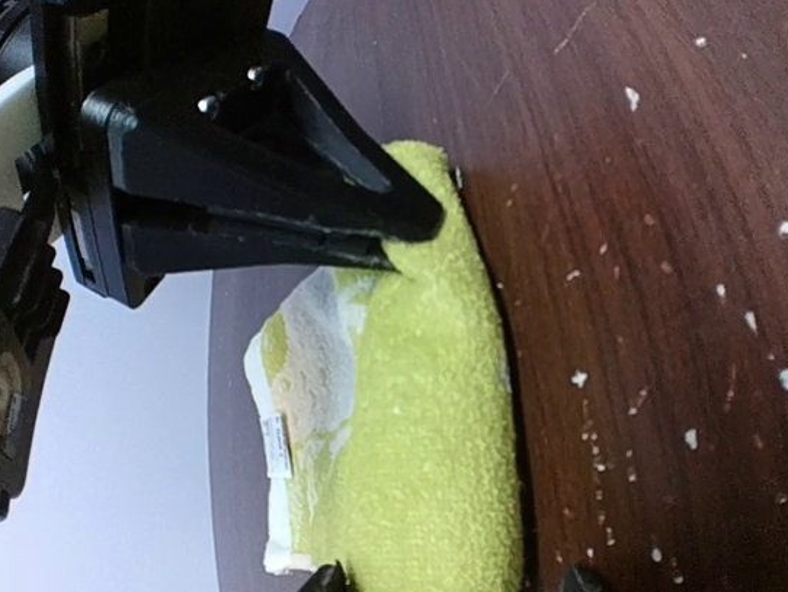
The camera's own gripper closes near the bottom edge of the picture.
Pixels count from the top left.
From the fingertips, the distance to the care label at (x=275, y=431) comes to 6 inches.
Relative to the end effector, the yellow-green terry towel at (x=378, y=373) falls on the left.
From the viewpoint of this photo, the yellow-green terry towel at (x=378, y=373) is 4 inches away.
